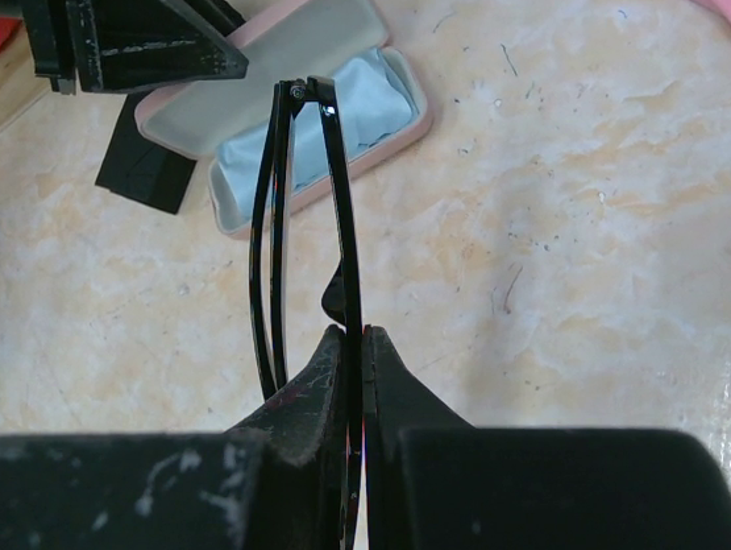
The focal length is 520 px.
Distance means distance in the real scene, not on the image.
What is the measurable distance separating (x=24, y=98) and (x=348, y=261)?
510 mm

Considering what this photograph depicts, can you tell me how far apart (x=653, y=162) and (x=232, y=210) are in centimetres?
25.9

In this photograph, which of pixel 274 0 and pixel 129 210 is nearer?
pixel 274 0

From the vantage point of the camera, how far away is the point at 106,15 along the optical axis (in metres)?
0.24

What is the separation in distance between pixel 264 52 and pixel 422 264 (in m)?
0.15

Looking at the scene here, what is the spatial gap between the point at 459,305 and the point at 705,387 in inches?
5.00

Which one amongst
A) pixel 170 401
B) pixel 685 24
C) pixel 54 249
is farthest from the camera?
pixel 54 249

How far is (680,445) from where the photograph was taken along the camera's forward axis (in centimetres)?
3.4

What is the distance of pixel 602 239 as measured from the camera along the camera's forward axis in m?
0.27

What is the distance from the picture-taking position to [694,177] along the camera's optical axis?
258 mm

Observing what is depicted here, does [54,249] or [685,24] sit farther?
[54,249]

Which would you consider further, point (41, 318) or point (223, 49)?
point (41, 318)

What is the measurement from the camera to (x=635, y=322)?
25.9 cm

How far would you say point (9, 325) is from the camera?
45.7cm

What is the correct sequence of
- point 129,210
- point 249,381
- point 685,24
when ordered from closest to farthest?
1. point 685,24
2. point 249,381
3. point 129,210

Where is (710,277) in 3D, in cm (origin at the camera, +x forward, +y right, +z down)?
(24.8, 17.0, 0.1)

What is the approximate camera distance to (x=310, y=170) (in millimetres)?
339

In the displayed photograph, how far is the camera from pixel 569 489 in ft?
0.10

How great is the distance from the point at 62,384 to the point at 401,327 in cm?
29.2

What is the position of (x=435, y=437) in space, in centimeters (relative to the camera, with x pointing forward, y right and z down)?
(3.4, 0.5, 1.1)

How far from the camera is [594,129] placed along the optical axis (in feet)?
0.92

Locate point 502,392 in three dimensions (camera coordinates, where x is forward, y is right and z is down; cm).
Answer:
(28.0, 7.5, 6.4)

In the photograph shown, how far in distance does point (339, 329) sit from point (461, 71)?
0.787 ft
